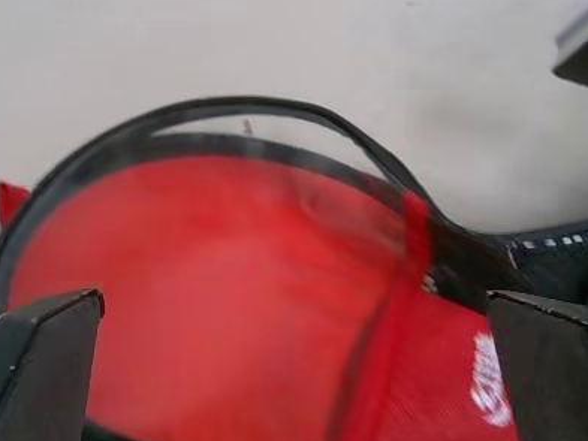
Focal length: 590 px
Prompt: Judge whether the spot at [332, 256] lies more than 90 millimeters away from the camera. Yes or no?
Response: Yes

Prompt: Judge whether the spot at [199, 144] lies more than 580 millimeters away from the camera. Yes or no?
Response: No

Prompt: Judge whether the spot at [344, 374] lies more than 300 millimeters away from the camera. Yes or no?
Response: No

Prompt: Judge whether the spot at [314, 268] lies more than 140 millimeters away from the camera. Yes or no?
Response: Yes

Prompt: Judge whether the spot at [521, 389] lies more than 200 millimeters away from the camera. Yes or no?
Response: No

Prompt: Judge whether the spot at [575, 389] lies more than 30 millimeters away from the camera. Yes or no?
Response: Yes

